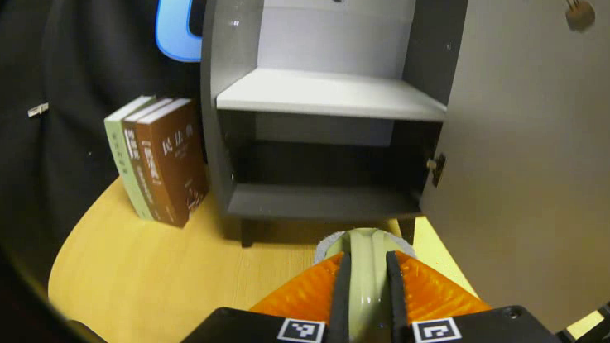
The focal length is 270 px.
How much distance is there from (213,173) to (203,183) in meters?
0.252

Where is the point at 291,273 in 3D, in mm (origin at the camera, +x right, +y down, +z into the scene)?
(-33, 210, 452)

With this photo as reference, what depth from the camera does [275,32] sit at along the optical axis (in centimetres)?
52.4

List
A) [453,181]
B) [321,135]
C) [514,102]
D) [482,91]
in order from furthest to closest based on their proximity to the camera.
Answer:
[321,135] > [453,181] > [482,91] > [514,102]

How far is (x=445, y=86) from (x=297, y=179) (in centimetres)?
32.2

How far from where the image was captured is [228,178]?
433 mm

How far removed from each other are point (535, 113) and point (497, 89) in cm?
6.8

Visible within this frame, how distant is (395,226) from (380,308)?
49.2cm

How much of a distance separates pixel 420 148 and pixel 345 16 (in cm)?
37.3

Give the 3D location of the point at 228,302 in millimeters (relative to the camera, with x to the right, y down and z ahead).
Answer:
(-142, 254, 387)

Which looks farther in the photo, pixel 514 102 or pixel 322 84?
pixel 322 84

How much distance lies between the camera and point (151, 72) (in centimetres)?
64.3

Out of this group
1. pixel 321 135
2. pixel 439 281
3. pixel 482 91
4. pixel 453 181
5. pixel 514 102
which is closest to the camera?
pixel 439 281

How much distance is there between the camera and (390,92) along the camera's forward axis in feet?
1.385

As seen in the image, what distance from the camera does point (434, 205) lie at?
37.8cm

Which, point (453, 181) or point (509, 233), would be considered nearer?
point (509, 233)

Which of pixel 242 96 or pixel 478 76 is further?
pixel 242 96

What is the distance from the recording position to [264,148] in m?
0.591

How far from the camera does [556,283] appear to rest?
139mm

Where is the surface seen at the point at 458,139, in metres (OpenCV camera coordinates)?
(0.208, -0.045, 0.313)

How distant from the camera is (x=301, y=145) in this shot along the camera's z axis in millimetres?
613

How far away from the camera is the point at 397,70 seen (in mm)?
560

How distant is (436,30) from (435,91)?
13.4 cm
